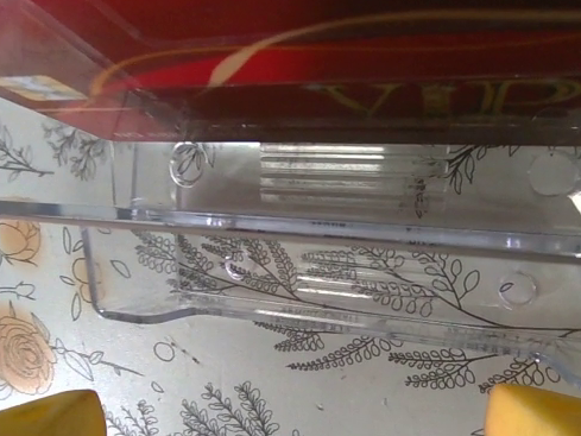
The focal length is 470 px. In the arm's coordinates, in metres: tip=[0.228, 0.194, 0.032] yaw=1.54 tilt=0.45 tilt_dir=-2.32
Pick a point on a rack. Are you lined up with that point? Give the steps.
Rack: at (358, 258)
Spot straight below the gripper: (323, 368)
Error right in the image: about 0.008 m
Error up in the image: about 0.028 m
Image right, in the arm's axes = (cos(yaw), sin(yaw)) = (cos(1.54), sin(1.54)) = (0.031, 1.000)
Image up, in the arm's axes = (-sin(yaw), cos(yaw)) = (-1.000, 0.031)
Move = error right * image right + error up * image up = 0.008 * (0.031, 1.000) + 0.028 * (-1.000, 0.031) = (-0.028, 0.009) m
Target = tip + move = (0.228, 0.194) + (-0.028, 0.009) = (0.200, 0.203) m
Length of the move = sqrt((-0.028)^2 + 0.009^2) = 0.029 m
Lined up (within 0.02 m)? 0.029 >= 0.02, so no
